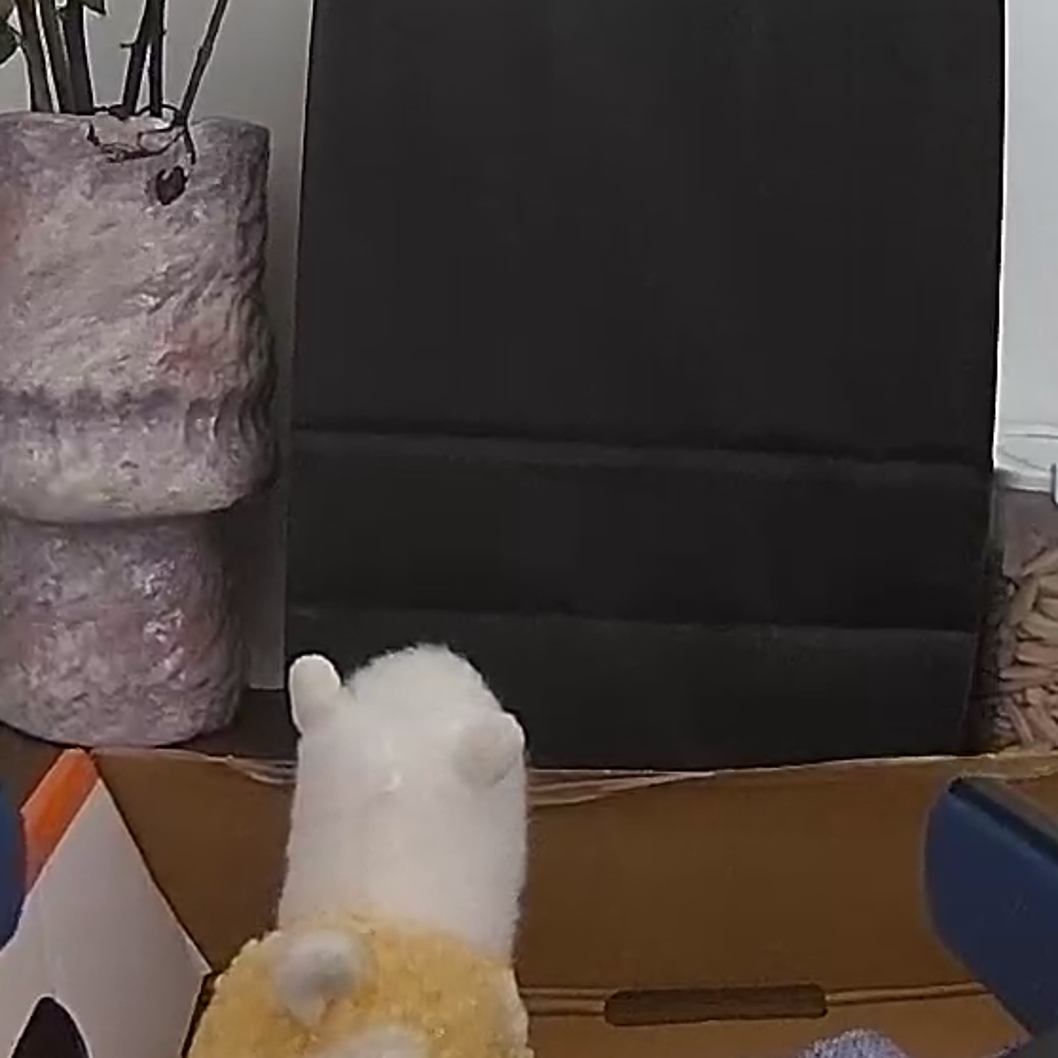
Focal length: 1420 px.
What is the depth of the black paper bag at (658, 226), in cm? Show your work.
Real span ≈ 24.5 cm
Opposite edges: (302, 212), (997, 241)
Span in pixels = √((997 − 302)² + (241 − 212)²) = 696 px
Distance from the camera = focal length × real span ÷ span in pixels = 1420 × 24.5 ÷ 696 = 50.0 cm
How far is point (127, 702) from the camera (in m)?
0.524
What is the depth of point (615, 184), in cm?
48.8
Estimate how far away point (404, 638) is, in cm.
50.6
